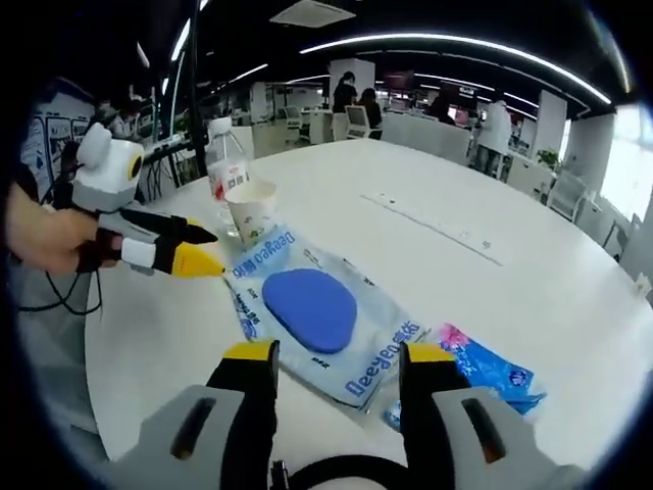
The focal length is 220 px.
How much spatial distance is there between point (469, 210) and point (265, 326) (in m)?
0.45

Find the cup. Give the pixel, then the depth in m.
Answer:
[252,212], 0.229 m

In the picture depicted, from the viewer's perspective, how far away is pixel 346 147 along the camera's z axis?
789 millimetres

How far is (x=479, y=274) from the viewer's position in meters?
0.25

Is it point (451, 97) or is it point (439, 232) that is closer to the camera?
point (439, 232)

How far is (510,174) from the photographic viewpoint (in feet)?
6.44

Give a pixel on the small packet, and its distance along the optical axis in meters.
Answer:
[488, 374], 0.138 meters

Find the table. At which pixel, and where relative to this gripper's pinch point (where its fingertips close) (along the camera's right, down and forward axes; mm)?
(490, 226), offset (305, -101, 231)

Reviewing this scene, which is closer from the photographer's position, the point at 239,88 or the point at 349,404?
the point at 349,404

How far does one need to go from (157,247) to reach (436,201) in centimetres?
47.7

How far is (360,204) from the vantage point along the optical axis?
39.2 centimetres

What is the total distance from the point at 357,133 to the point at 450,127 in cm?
226.3

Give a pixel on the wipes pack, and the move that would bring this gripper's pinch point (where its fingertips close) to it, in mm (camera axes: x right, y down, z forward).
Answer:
(315, 315), offset (-30, 7, 63)

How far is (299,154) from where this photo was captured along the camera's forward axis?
0.69 m

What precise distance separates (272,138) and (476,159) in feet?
12.99

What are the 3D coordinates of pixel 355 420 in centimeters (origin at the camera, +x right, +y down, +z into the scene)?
(1.5, 13.2, 12.6)

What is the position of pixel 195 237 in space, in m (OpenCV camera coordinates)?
(-0.157, -0.012, 0.202)

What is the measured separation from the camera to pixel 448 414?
4.6cm

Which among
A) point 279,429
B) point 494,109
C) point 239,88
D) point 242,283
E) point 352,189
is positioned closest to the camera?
point 279,429

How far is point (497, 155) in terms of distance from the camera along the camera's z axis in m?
1.77

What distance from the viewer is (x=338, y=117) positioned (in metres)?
2.96
